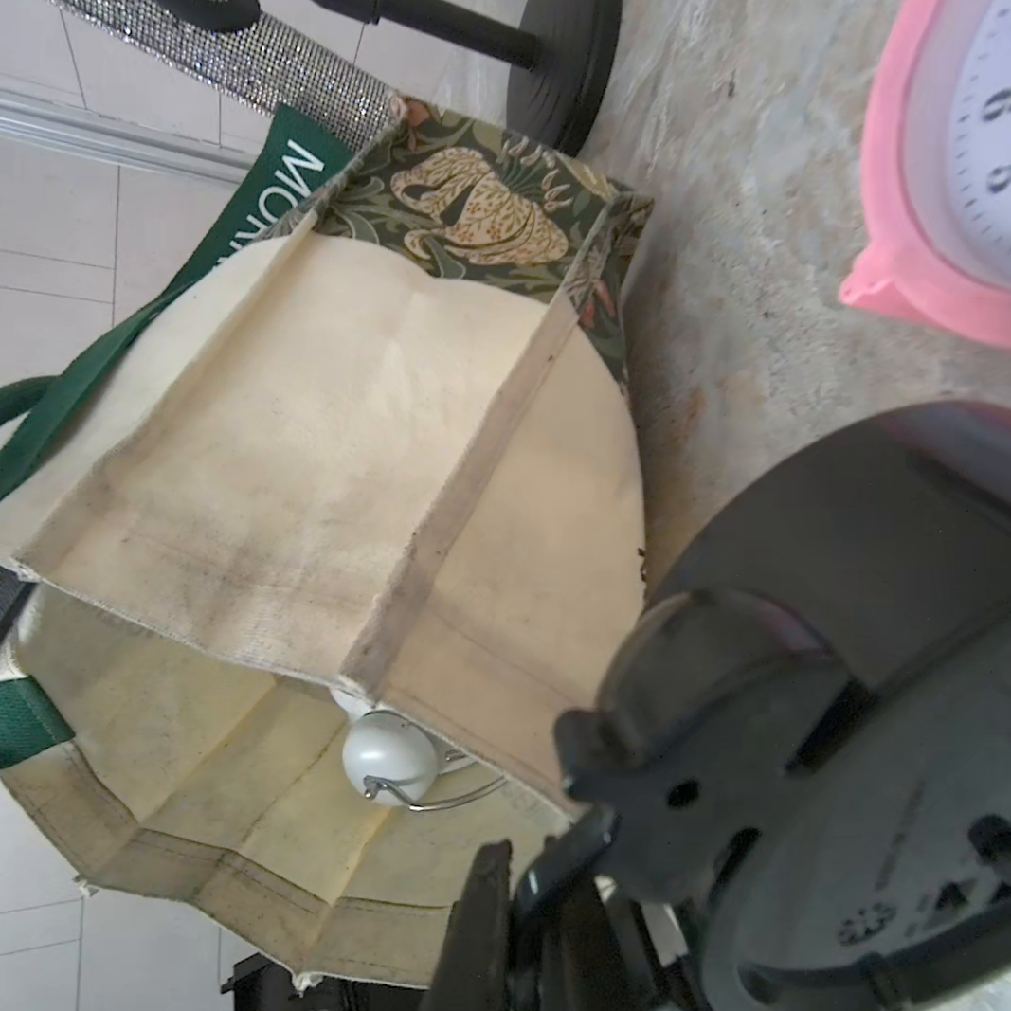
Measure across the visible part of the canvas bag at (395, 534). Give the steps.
Physical span ≈ 33.0 cm
Endpoints: (77, 869), (619, 299)
Apparent span = √((619 - 77)² + (869 - 299)²) = 787 px
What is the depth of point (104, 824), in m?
0.296
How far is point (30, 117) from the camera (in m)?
0.684
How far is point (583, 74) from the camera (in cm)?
33.4
